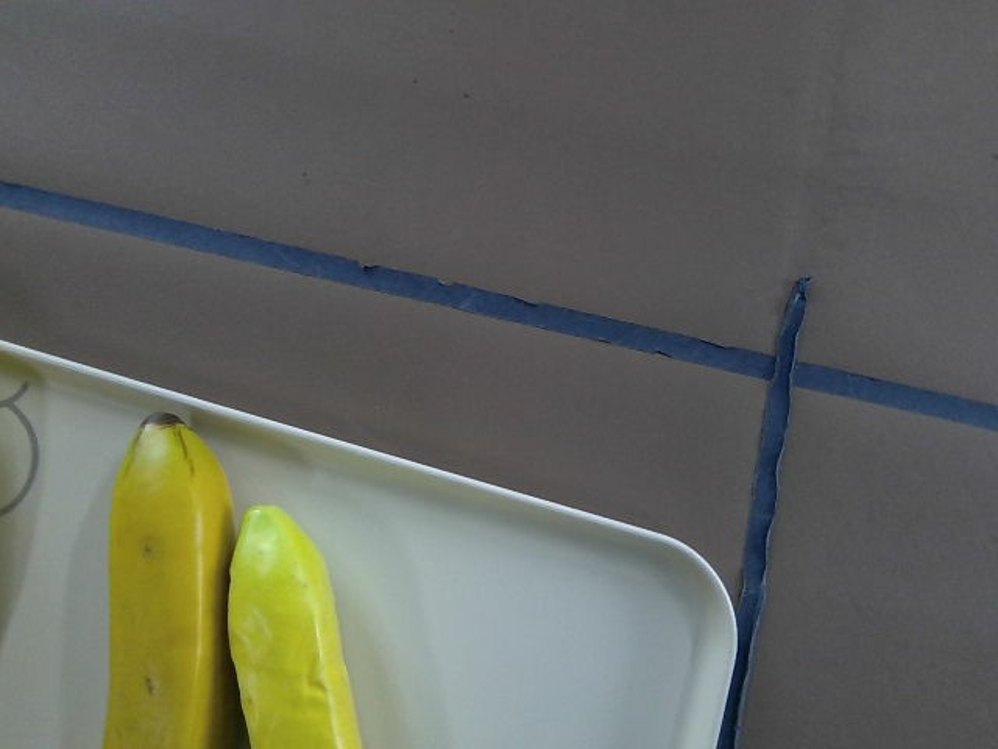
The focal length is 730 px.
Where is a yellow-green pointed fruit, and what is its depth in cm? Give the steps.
Location: (286, 646)
Edge pixels: (229, 641), (336, 621)
Apparent span = √((336 - 229)² + (641 - 621)²) = 109 px
Physical span ≈ 3.2 cm
Depth = focal length · physical span / apparent span = 730 · 3.2 / 109 = 21.4 cm
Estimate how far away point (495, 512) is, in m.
0.259
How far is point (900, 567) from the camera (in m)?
0.269
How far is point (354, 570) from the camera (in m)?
0.255
